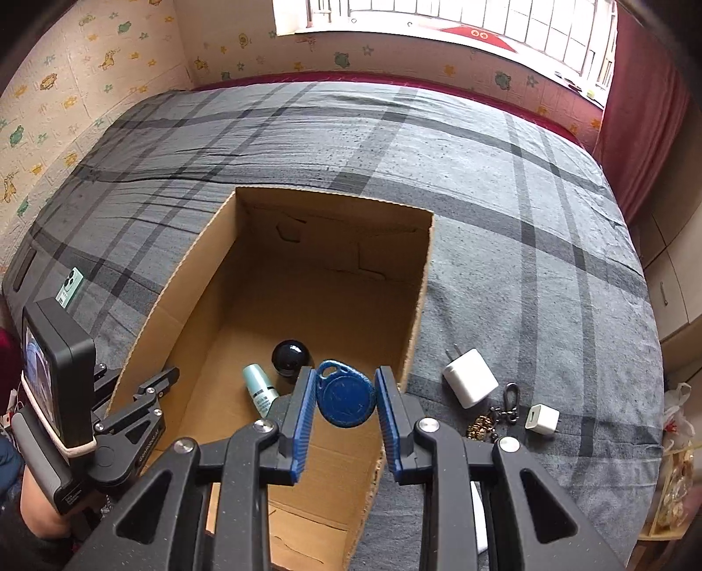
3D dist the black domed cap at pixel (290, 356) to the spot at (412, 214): 0.172 meters.
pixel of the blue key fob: (345, 399)
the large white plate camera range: Not visible.
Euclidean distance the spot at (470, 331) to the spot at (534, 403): 0.120 meters.
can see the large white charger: Yep.
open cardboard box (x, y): (334, 207)
